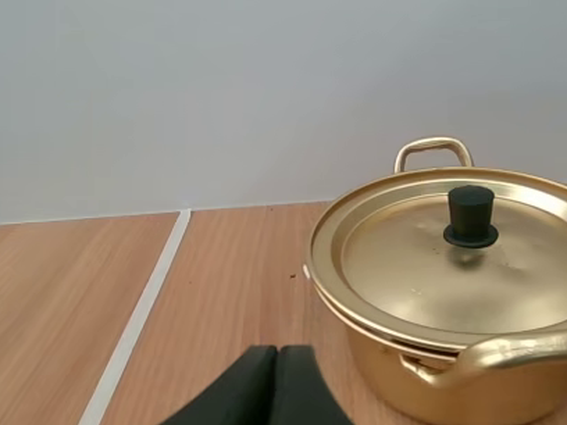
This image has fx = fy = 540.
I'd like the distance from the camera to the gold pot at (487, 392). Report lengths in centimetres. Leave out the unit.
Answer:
22.4
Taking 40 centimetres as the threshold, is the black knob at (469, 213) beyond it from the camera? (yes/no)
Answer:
no
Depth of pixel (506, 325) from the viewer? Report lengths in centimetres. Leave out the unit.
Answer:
22.0
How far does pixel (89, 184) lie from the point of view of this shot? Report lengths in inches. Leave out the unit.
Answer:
20.2
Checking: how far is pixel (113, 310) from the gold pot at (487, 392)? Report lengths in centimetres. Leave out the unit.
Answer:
26.6
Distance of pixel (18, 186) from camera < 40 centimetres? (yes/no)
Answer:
no
